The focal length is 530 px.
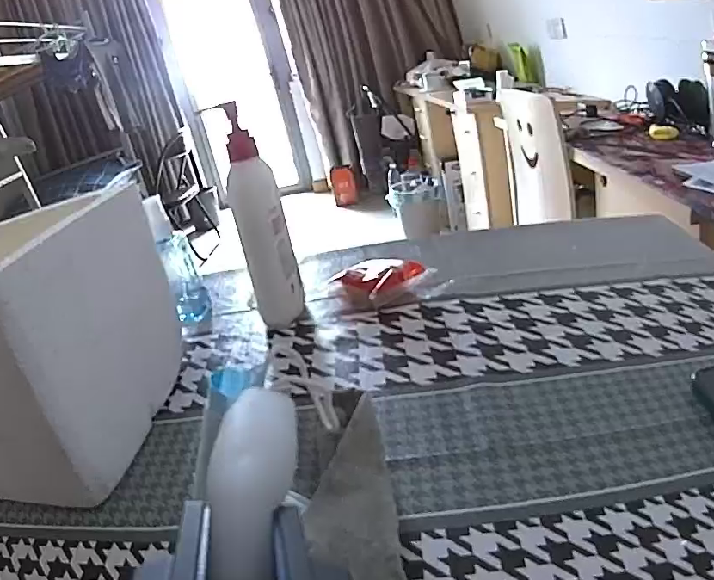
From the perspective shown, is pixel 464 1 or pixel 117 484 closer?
pixel 117 484

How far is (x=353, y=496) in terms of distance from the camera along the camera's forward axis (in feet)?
0.829

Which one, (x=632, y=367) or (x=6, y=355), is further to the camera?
(x=632, y=367)

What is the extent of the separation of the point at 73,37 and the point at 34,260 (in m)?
3.328

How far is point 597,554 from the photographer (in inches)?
8.27

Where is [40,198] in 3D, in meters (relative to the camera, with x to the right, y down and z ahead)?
(-2.080, -0.705, 3.074)

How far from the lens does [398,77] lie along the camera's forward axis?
3.635 m

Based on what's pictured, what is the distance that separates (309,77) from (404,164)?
3.415 ft

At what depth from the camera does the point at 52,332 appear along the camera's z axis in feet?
0.827

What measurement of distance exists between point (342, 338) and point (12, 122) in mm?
4137

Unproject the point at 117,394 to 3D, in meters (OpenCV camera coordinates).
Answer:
(-0.152, 0.065, 0.308)

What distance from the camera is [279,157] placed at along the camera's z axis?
3.984 metres

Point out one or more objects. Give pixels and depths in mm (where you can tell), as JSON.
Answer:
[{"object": "cluttered wooden desk", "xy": [661, 174], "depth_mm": 770}, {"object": "tall glass door", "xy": [213, 48]}]

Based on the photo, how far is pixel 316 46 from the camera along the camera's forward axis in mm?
3505

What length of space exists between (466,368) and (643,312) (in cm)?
17.5

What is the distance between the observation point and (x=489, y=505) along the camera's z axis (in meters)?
0.250

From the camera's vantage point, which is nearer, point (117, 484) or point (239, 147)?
point (117, 484)

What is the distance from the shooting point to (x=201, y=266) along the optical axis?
2951 mm
